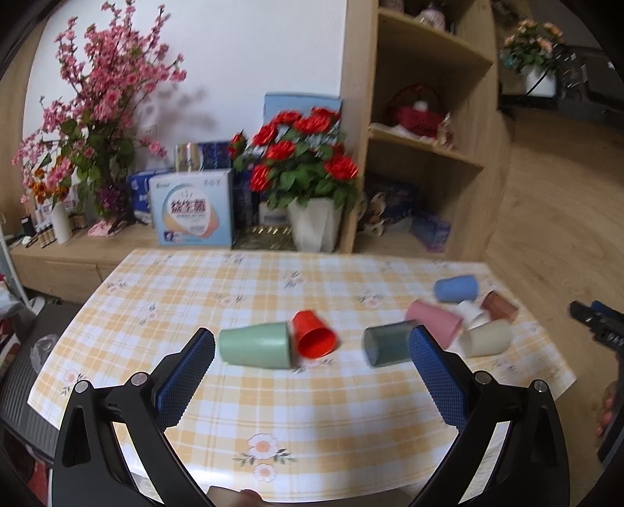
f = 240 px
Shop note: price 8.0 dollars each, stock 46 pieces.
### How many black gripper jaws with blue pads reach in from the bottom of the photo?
Two

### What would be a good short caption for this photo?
Robot gripper above a table of tipped cups

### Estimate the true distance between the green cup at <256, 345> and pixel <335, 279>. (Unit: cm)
31

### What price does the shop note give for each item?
The shop note gives a price of 8.0 dollars each.

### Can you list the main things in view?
Cups, checked tablecloth, flowers, boxes, wooden shelves, black gripper

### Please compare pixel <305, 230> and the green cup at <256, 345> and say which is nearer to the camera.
green cup at <256, 345>

